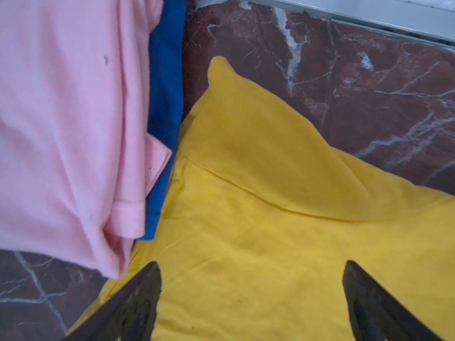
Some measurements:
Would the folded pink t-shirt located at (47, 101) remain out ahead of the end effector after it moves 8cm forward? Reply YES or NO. NO.
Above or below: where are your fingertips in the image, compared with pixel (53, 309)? Above.
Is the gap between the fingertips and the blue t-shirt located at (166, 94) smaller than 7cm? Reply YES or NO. NO.
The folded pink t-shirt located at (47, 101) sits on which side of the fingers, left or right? left
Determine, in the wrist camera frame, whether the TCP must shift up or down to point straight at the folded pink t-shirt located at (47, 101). up
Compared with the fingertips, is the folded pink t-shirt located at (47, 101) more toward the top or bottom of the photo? Top.
